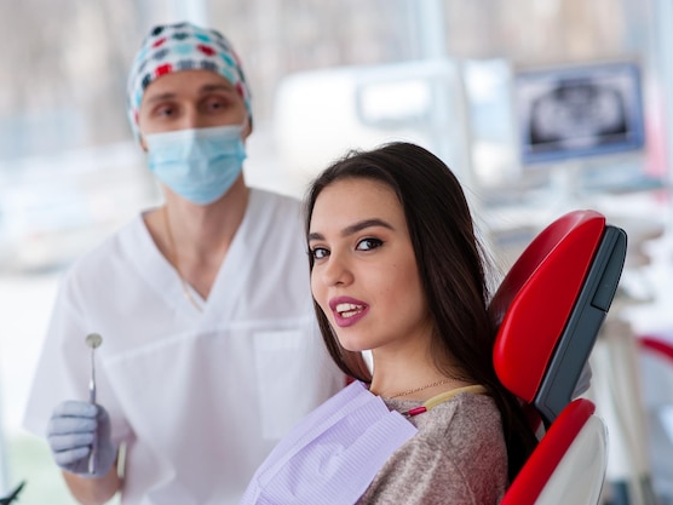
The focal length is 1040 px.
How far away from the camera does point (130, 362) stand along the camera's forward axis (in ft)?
5.56

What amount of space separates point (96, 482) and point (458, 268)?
2.61ft

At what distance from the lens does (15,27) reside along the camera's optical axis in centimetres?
336

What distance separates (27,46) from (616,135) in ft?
6.20

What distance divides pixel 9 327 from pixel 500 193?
1.78 meters

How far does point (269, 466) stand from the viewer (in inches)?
53.4

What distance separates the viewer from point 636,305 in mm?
2791

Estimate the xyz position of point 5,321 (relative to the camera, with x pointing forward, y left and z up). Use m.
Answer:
(3.50, 1.12, -0.23)

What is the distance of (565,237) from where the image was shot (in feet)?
3.95

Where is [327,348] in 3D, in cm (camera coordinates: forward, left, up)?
(150, 1, -14)

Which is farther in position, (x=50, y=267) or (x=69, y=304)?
(x=50, y=267)

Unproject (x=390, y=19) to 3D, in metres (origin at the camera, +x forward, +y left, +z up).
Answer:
(3.87, -0.20, 0.86)

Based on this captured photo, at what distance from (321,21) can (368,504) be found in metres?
2.81

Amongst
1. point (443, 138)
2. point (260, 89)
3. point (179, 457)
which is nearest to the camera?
point (179, 457)

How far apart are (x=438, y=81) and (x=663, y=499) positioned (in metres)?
1.44

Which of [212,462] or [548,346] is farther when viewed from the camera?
[212,462]

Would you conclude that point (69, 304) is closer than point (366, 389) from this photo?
No

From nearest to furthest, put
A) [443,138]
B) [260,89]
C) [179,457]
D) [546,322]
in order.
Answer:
[546,322], [179,457], [443,138], [260,89]

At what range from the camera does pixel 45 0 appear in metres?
3.38

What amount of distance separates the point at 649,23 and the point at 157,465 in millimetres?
3114

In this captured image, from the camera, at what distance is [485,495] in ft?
3.82

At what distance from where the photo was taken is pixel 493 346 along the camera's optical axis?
50.4 inches

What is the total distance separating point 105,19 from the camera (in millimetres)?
3433
